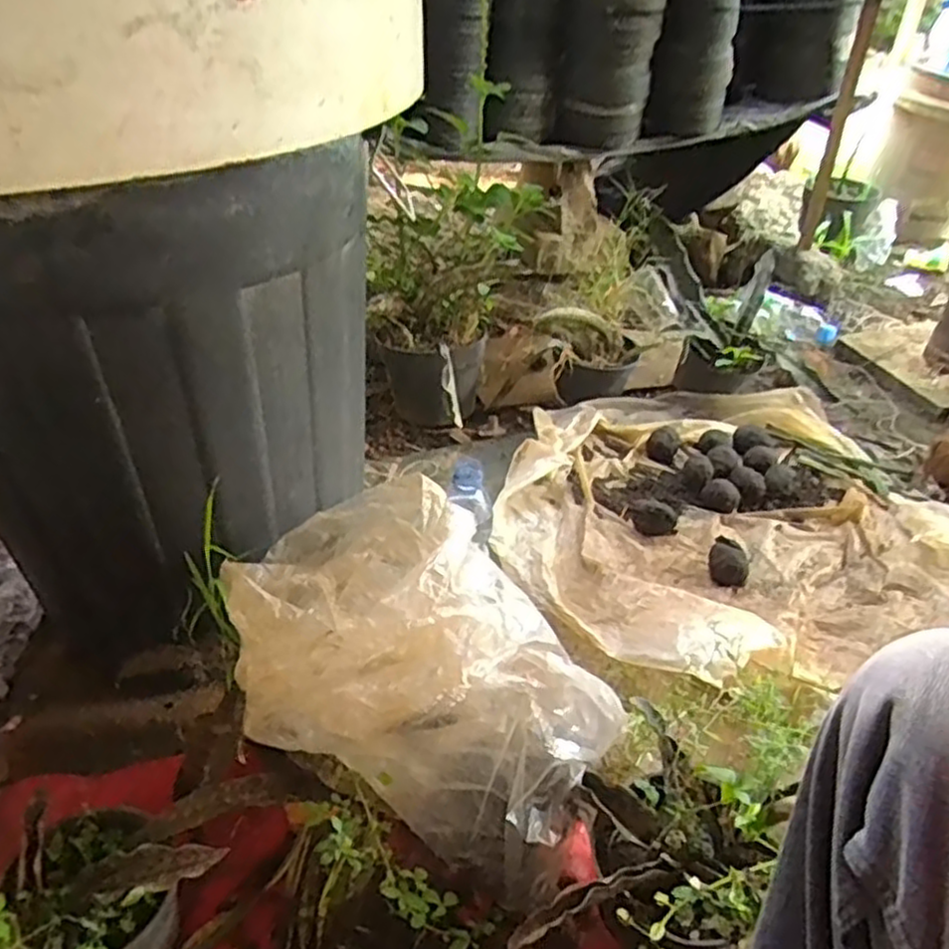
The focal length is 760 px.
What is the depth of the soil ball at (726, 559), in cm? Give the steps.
Edges: (727, 537), (727, 589)
Actual size: about 6.9 cm
Size in the image = 589 - 537 = 52 px
Distance = focal length * actual size / size in the image = 760 * 6.9 / 52 = 100.8 cm
